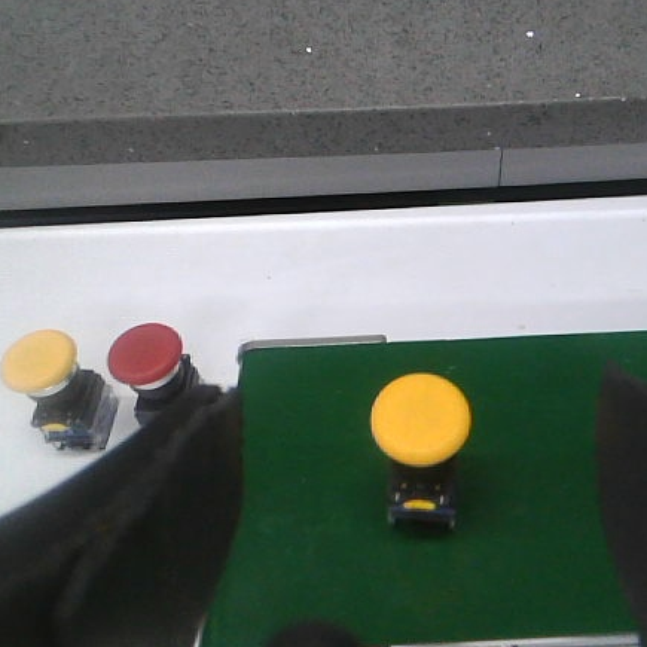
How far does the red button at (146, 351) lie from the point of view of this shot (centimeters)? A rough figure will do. Somewhere near 38 centimeters.
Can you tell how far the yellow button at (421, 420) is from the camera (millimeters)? I'd estimate 290 millimeters.
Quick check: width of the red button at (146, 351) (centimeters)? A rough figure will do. Best guess: 4 centimeters.
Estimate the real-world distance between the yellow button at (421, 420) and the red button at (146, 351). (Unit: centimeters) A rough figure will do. approx 17 centimeters
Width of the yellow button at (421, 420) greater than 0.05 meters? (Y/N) N
